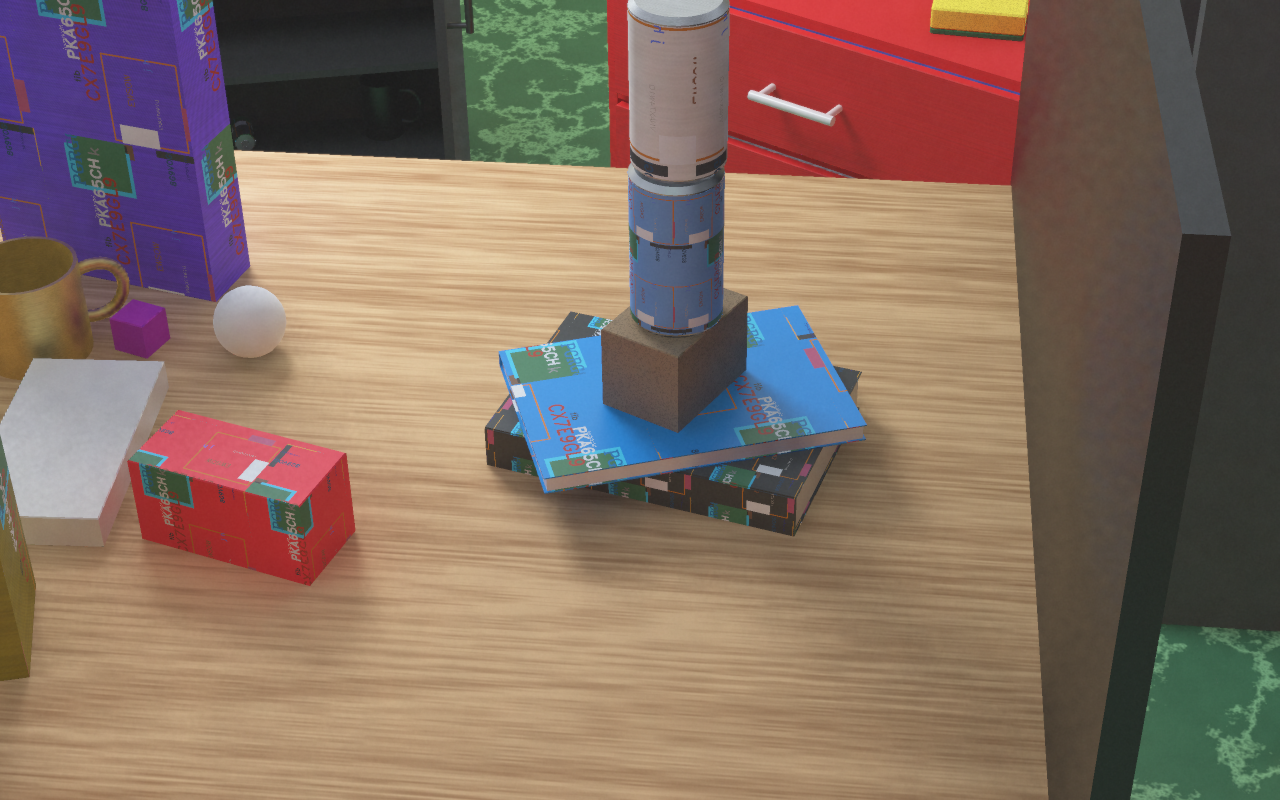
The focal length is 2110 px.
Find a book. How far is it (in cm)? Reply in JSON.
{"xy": [730, 429], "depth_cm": 150.2}
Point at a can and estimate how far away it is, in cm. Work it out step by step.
Position in the image: (678, 88)
Edges: (629, 92), (727, 92)
Size in pixels = 727 - 629 = 98 px
Actual size ≈ 6.4 cm
Depth = focal length × actual size / size in pixels = 2110 × 6.4 / 98 = 137.8 cm
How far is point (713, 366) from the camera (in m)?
1.511
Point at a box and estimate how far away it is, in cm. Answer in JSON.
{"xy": [672, 366], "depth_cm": 146.7}
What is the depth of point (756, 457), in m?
1.496
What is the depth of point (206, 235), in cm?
169.3
